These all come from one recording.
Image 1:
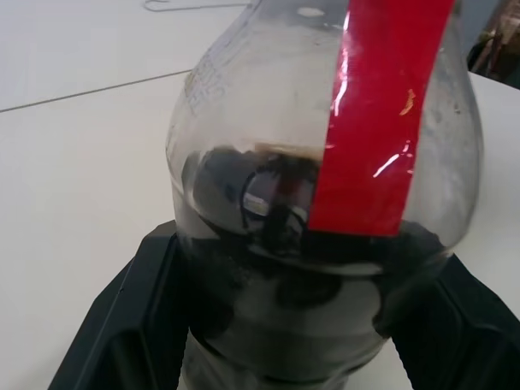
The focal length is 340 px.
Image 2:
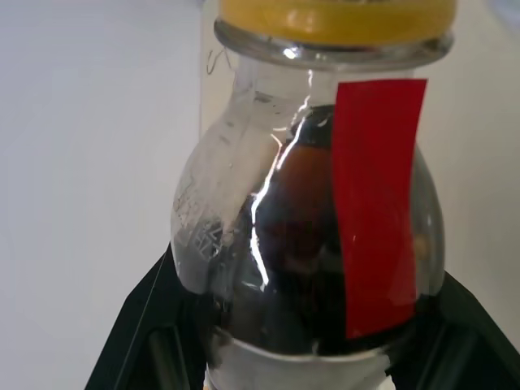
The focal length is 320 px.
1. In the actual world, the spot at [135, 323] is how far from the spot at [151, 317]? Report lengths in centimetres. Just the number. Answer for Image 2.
0.3
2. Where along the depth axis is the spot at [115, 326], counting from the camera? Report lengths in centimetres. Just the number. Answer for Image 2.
6.3
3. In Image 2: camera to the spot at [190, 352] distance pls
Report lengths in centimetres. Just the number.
6.5
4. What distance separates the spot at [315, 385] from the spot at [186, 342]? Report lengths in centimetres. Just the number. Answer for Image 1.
2.9
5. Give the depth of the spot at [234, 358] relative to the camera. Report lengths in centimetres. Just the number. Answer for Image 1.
6.9
